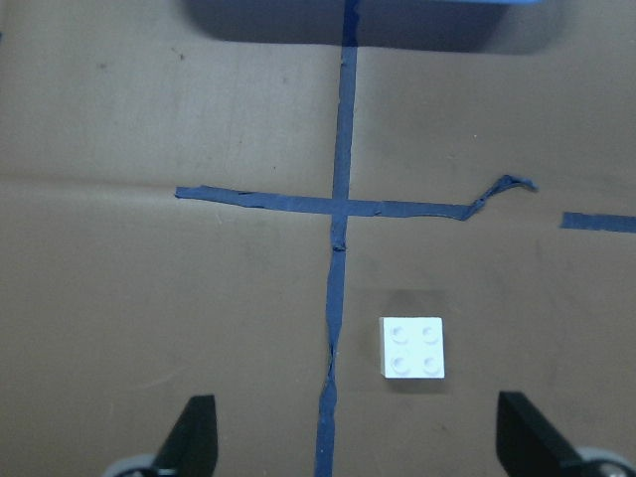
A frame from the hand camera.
Operator: How far would my fingertips travel in a straight line to get to the block in millimetres? Just the number.
Robot: 99
